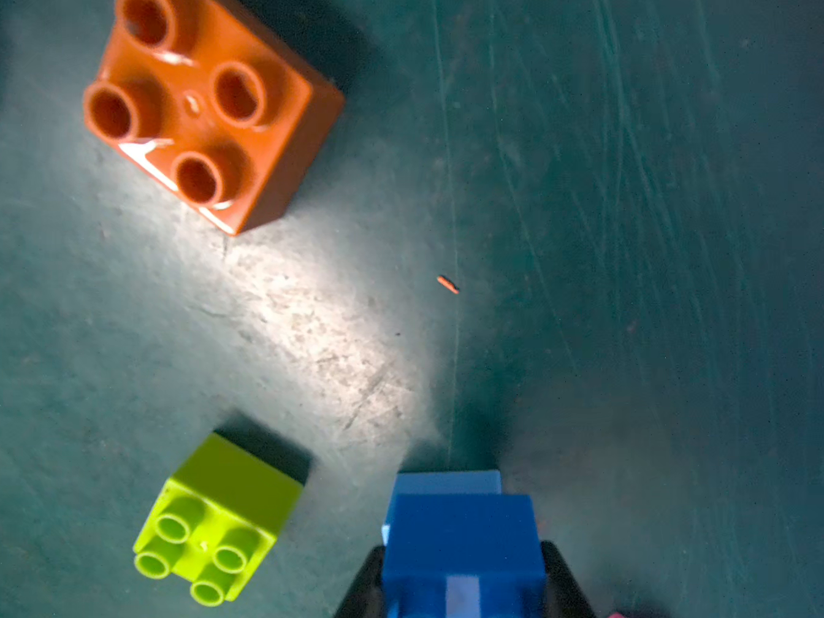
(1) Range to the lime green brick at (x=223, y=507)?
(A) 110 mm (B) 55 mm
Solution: A
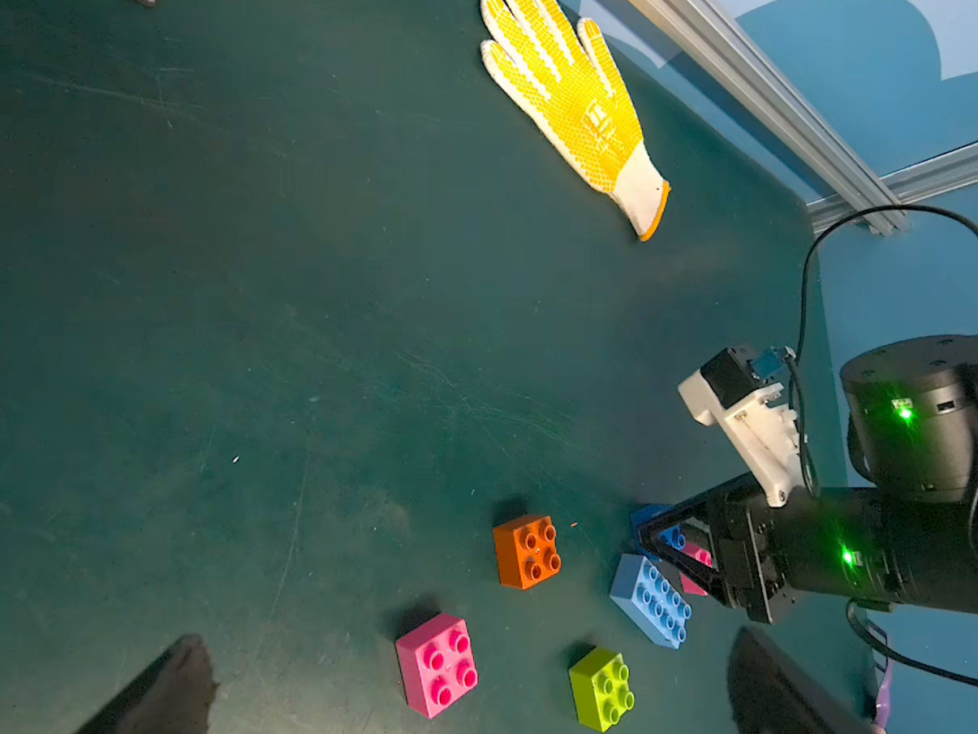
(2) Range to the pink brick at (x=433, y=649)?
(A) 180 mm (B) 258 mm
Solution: B
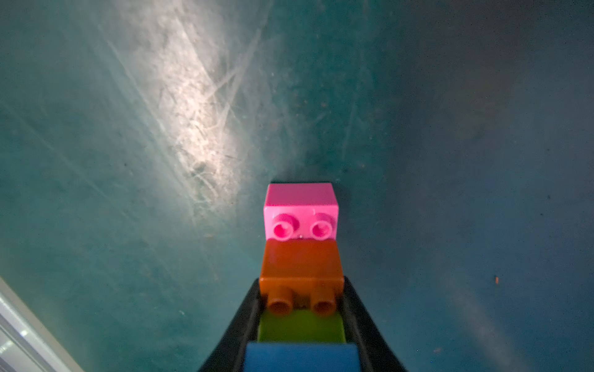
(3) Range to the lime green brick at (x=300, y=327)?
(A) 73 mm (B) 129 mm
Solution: A
